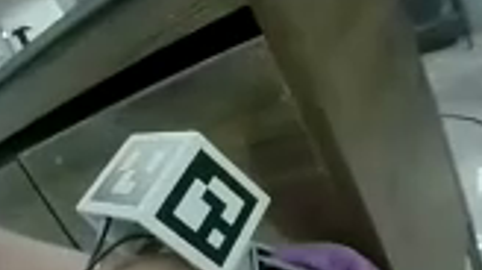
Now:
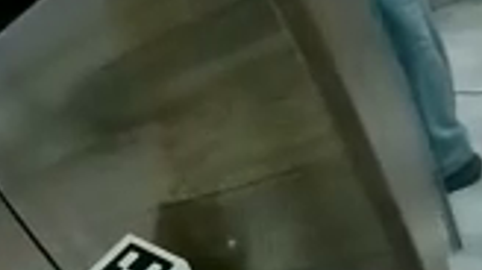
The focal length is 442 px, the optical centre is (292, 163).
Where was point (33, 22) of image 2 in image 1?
[109, 119]
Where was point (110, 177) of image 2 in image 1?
hidden
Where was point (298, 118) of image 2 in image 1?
[327, 228]
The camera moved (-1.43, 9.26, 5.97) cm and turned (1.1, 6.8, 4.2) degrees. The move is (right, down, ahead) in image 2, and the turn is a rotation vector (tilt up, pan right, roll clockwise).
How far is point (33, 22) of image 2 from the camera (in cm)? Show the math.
In image 1: (109, 119)
Lens distortion: too large to triangulate
Estimated depth: about 31.5 cm
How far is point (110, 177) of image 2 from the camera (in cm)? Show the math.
In image 1: hidden, so can't triangulate
Estimated depth: about 37.4 cm
